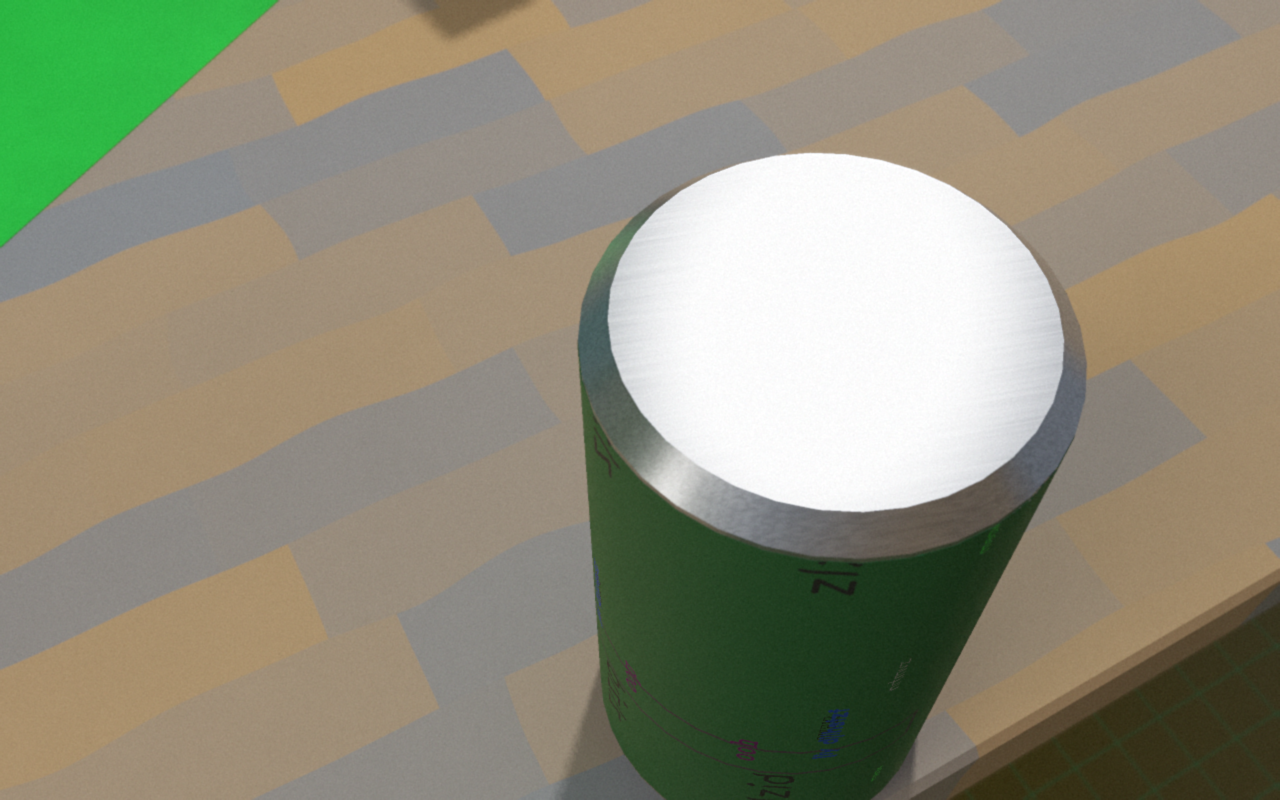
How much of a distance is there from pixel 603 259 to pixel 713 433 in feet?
0.11

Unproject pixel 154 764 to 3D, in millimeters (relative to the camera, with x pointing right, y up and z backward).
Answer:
(-97, -73, -250)

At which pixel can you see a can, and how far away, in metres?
[809,464], 0.147 metres

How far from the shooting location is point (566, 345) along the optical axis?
1.016 feet

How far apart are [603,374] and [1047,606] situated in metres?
0.15

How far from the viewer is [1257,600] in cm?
28.0

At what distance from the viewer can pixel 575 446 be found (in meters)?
0.29

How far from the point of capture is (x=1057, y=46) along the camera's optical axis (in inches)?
14.71

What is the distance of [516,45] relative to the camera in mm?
374

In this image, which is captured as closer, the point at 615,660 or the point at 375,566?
the point at 615,660

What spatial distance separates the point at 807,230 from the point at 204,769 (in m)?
0.17

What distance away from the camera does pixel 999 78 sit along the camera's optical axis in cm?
36.6

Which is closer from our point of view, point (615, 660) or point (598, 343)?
point (598, 343)

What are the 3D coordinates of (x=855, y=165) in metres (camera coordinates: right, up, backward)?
(0.030, 0.033, -0.175)

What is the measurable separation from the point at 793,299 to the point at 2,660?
19.7cm

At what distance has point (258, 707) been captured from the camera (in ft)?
0.84

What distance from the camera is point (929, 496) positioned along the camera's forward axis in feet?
0.47

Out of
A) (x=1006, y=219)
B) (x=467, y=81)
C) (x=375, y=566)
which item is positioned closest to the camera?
(x=375, y=566)
